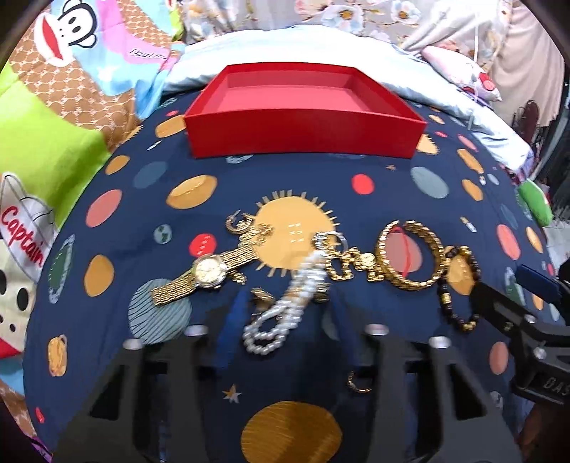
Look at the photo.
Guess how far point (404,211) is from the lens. 17 centimeters.
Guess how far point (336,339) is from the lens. 11 centimeters.
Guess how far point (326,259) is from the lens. 14 centimeters.
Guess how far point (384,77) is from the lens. 35 centimeters.
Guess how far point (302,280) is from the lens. 13 centimeters.
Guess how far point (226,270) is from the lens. 13 centimeters.
